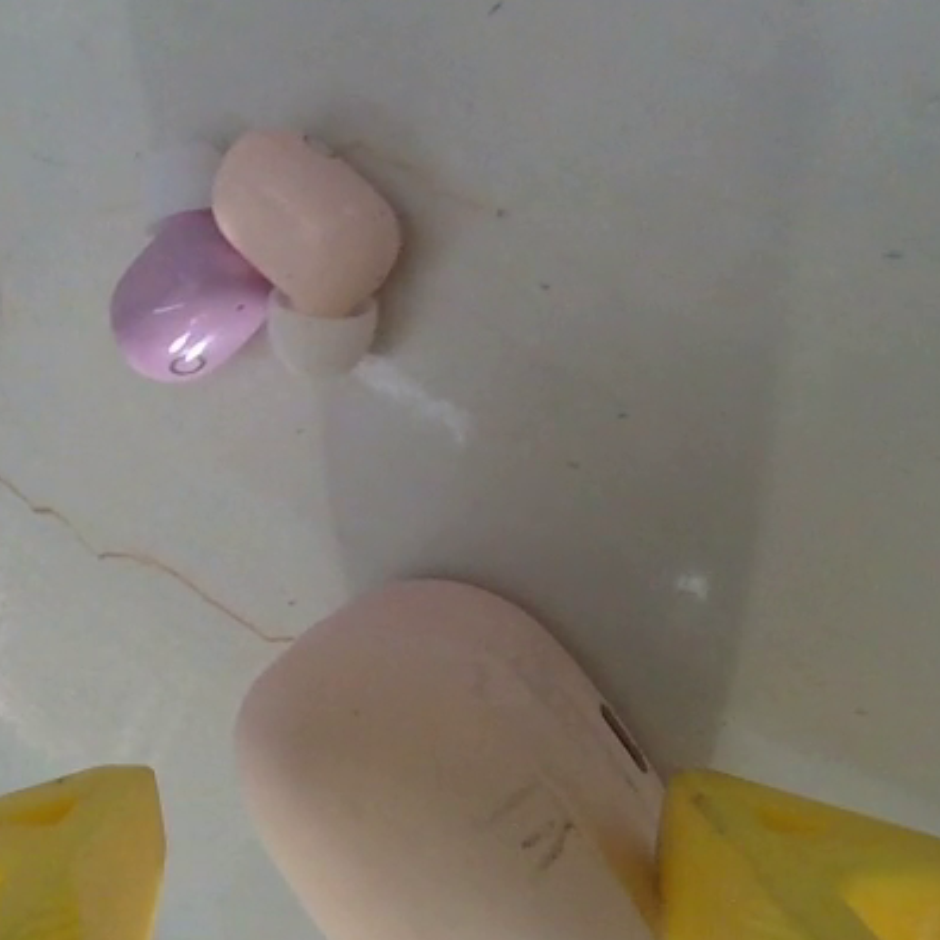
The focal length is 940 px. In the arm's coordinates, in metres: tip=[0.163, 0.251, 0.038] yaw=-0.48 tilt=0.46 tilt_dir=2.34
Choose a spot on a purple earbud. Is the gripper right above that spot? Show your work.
Purple earbud: pixel (186, 296)
Where the gripper would land: (411, 812)
Offset right in the picture ≈ -0.034 m
Offset up in the picture ≈ 0.048 m
Picture right, in the arm's axes = (cos(yaw), sin(yaw)) = (cos(-0.48), sin(-0.48)) = (0.887, -0.462)
Picture up, in the arm's axes = (-sin(yaw), cos(yaw)) = (0.462, 0.887)
Move = offset right × picture right + offset up × picture up = -0.034 × (0.887, -0.462) + 0.048 × (0.462, 0.887) = (-0.008, 0.058) m
Target = tip + move = (0.163, 0.251) + (-0.008, 0.058) = (0.155, 0.309) m
Distance to move = √((-0.008)² + 0.058²) = 0.059 m
Lined up (within 0.02 m)? 0.059 ≥ 0.02, so no
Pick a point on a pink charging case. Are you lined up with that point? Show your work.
Pink charging case: pixel (465, 815)
Where the gripper would land: (411, 812)
Offset right in the picture ≈ 0.006 m
Offset up in the picture ≈ 0.002 m
Picture right, in the arm's axes = (cos(yaw), sin(yaw)) = (cos(-0.48), sin(-0.48)) = (0.887, -0.462)
Picture up, in the arm's axes = (-sin(yaw), cos(yaw)) = (0.462, 0.887)
Move = offset right × picture right + offset up × picture up = 0.006 × (0.887, -0.462) + 0.002 × (0.462, 0.887) = (0.006, -0.001) m
Target = tip + move = (0.163, 0.251) + (0.006, -0.001) = (0.169, 0.250) m
Distance to move = √(0.006² + (-0.001)²) = 0.006 m
Lined up (within 0.02 m)? 0.006 < 0.02, so yes
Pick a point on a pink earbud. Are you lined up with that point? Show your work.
Pink earbud: pixel (308, 222)
Where the gripper would land: (411, 812)
Offset right in the picture ≈ -0.019 m
Offset up in the picture ≈ 0.056 m
Picture right, in the arm's axes = (cos(yaw), sin(yaw)) = (cos(-0.48), sin(-0.48)) = (0.887, -0.462)
Picture up, in the arm's axes = (-sin(yaw), cos(yaw)) = (0.462, 0.887)
Move = offset right × picture right + offset up × picture up = -0.019 × (0.887, -0.462) + 0.056 × (0.462, 0.887) = (0.009, 0.058) m
Target = tip + move = (0.163, 0.251) + (0.009, 0.058) = (0.172, 0.309) m
Distance to move = √(0.009² + 0.058²) = 0.059 m
Lined up (within 0.02 m)? 0.059 ≥ 0.02, so no
